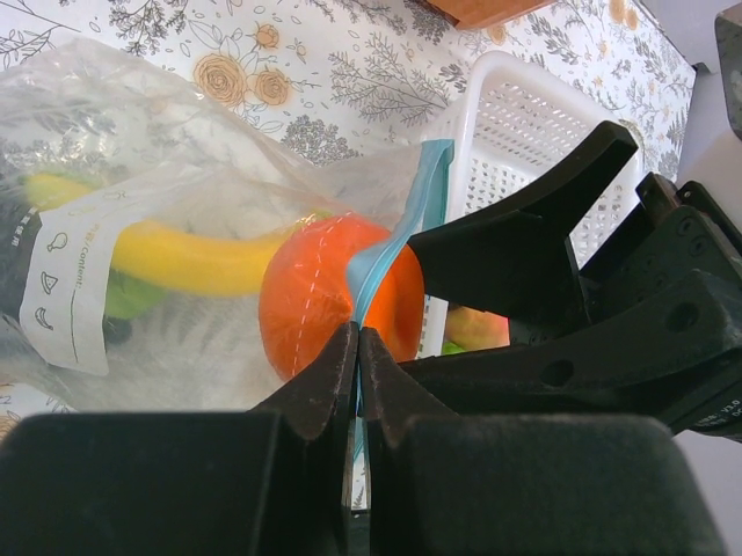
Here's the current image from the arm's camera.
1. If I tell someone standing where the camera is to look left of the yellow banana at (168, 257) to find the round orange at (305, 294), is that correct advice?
No.
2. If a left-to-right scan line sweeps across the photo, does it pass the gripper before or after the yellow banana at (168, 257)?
After.
